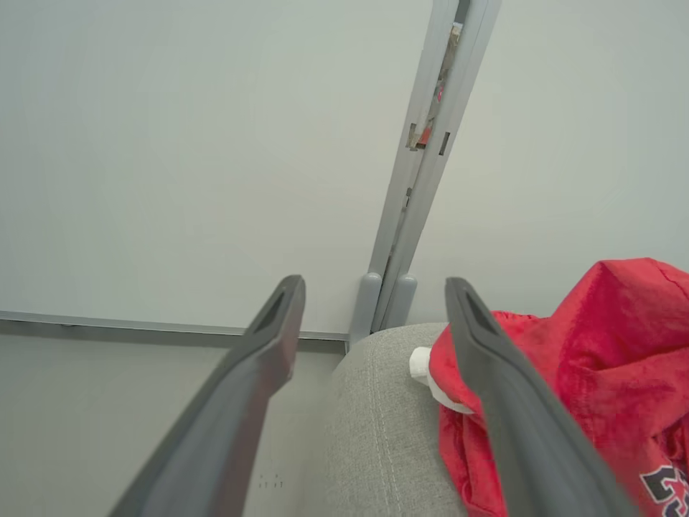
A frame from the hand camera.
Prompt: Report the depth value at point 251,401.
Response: The camera is 7.5 centimeters from point 251,401.

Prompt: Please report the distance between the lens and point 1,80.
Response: Point 1,80 sits about 44.4 centimeters away.

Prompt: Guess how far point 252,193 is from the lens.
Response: It's roughly 55.7 centimeters from the lens.

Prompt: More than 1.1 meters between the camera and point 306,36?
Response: no

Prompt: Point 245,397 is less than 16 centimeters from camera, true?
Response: yes

